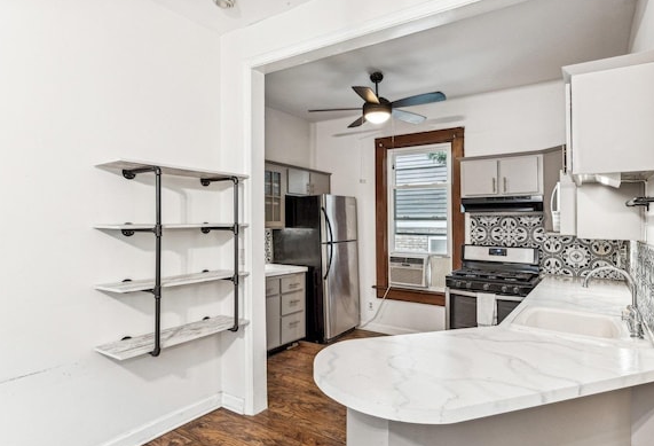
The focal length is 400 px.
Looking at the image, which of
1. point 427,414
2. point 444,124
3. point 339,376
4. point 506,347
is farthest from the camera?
point 444,124

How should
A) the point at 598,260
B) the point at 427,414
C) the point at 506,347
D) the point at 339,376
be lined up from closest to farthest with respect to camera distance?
the point at 427,414, the point at 339,376, the point at 506,347, the point at 598,260

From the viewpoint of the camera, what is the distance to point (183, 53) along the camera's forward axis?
2713mm

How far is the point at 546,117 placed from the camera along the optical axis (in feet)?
13.2

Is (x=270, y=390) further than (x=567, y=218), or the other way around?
(x=270, y=390)

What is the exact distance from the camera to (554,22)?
284 cm

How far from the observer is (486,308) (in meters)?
3.70

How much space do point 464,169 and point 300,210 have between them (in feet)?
6.02

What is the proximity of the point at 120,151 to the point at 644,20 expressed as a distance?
2947 mm

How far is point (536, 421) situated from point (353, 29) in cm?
217

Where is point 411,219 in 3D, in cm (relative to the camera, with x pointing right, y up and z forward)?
(103, 4, 491)

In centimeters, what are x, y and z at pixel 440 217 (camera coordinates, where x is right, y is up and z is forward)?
(133, 6, 472)

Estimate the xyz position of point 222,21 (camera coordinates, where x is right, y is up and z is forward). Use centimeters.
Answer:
(-72, 139, 278)

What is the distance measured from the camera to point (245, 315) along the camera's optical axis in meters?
2.86

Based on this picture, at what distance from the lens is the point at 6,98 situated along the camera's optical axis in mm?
1898

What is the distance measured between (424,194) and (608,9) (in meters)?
2.49

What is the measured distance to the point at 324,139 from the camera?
5436 mm

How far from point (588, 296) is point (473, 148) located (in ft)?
6.93

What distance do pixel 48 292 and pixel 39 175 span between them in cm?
60

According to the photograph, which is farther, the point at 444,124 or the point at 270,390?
the point at 444,124

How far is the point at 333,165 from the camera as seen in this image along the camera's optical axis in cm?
538

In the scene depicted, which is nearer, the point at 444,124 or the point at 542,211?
the point at 542,211

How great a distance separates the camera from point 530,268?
4.04 metres
